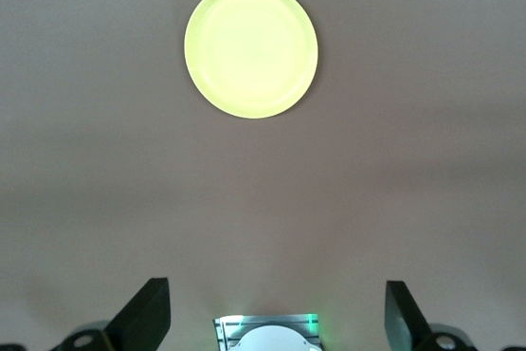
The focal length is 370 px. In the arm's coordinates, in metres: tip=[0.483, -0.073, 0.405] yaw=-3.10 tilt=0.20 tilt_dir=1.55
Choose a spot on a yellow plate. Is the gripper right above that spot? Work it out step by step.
Yellow plate: pixel (251, 45)
Where the gripper would land: (298, 110)
Offset right in the picture ≈ -0.064 m
Offset up in the picture ≈ 0.096 m
Picture right, in the arm's axes = (cos(yaw), sin(yaw)) = (cos(-3.10), sin(-3.10)) = (-0.999, -0.042)
Picture up, in the arm's axes = (-sin(yaw), cos(yaw)) = (0.042, -0.999)
Move = offset right * picture right + offset up * picture up = -0.064 * (-0.999, -0.042) + 0.096 * (0.042, -0.999) = (0.068, -0.093) m
Target = tip + move = (0.483, -0.073) + (0.068, -0.093) = (0.551, -0.166) m
Distance to move = sqrt(0.068^2 + (-0.093)^2) = 0.115 m
Lined up (within 0.02 m)? 0.115 >= 0.02, so no
